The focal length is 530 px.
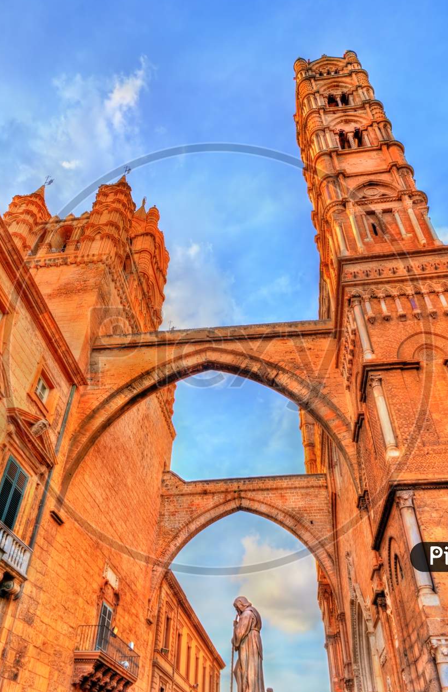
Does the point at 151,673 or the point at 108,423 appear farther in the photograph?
the point at 151,673

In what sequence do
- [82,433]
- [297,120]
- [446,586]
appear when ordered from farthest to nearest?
[297,120] → [82,433] → [446,586]

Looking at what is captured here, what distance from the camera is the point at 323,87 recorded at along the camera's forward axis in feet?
82.3

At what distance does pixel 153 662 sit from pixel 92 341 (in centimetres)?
1225

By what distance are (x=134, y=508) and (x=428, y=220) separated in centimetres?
1369

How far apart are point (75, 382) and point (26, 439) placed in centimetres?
403

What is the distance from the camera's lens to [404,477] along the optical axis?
911 cm

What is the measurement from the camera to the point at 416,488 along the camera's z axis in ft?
29.5

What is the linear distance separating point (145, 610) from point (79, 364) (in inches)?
402

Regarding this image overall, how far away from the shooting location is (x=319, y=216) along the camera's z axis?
19.8m

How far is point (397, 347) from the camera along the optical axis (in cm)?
1154

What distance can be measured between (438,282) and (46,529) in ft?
35.9

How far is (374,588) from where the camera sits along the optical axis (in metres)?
11.0

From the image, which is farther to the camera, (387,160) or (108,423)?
(387,160)

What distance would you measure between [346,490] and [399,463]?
21.0ft

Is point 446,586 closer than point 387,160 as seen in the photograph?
Yes

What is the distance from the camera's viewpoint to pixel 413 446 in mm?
9654

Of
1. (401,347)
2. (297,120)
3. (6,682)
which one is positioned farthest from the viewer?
(297,120)

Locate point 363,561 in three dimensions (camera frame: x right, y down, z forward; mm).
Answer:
(3517, 5449, 13194)

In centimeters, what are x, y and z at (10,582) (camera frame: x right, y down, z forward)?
(-405, 447, 978)

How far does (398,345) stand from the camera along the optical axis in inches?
456

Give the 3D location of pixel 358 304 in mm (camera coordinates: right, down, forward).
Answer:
(3253, -1001, 12766)

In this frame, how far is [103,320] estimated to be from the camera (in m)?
17.8
